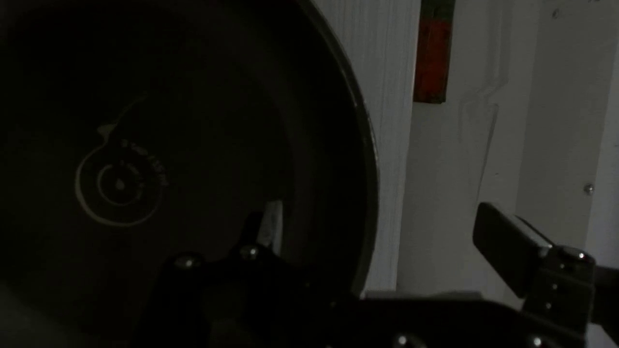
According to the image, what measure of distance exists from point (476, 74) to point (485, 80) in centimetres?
1.2

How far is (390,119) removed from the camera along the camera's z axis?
0.22m

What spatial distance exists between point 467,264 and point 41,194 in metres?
0.43

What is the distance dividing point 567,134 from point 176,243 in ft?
1.22

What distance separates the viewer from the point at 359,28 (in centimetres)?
21.7

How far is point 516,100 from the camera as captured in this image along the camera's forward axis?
0.40 meters

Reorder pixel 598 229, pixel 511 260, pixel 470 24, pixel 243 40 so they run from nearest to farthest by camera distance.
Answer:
pixel 511 260
pixel 243 40
pixel 598 229
pixel 470 24

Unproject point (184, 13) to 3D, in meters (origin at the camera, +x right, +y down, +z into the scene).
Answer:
(-0.072, -0.092, 0.203)

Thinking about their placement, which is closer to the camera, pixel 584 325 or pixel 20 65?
pixel 584 325

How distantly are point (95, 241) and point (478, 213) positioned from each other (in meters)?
0.22

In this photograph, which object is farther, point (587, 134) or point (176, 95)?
point (587, 134)

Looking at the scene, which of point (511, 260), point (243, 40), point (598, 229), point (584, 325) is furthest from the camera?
point (598, 229)

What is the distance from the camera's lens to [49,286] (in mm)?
224

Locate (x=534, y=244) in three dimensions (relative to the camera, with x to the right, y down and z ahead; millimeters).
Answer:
(79, 25, 125)

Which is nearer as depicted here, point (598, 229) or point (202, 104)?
point (202, 104)

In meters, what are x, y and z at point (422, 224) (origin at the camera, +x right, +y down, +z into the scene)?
(0.135, 0.060, 0.424)

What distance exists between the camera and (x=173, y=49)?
0.688ft

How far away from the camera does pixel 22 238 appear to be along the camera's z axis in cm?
22.3

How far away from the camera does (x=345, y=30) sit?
0.713ft

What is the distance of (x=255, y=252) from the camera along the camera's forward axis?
11.3 centimetres

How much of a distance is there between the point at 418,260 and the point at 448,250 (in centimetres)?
3.8

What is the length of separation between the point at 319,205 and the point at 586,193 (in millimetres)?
277

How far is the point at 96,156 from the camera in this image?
223mm
